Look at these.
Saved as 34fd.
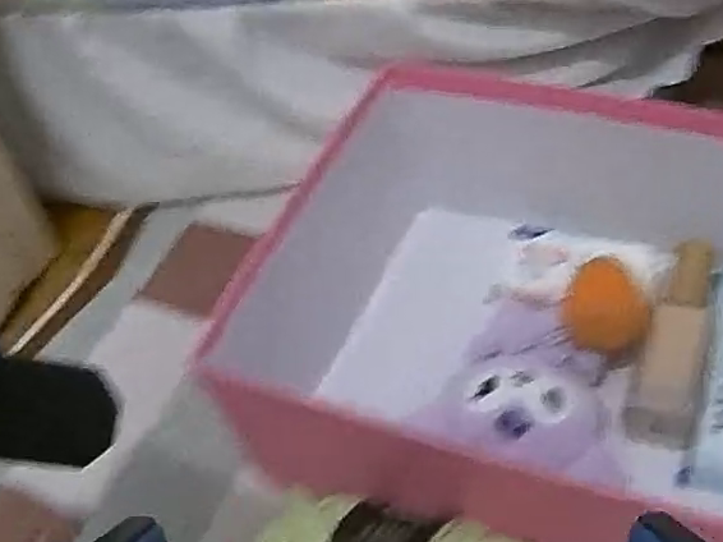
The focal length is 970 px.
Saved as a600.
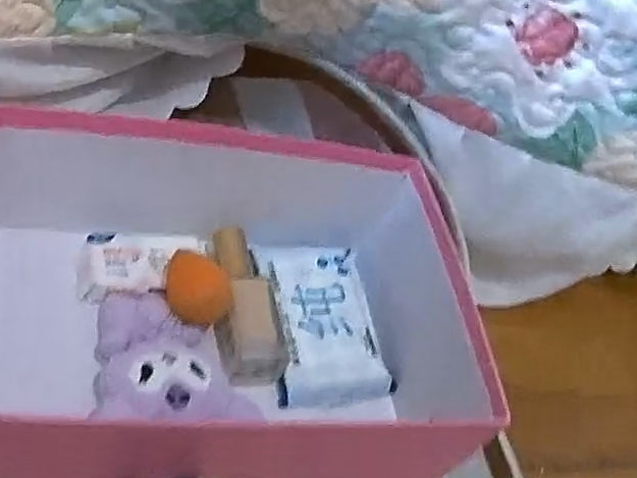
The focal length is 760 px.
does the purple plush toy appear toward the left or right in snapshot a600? left
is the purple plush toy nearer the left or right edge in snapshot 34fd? right
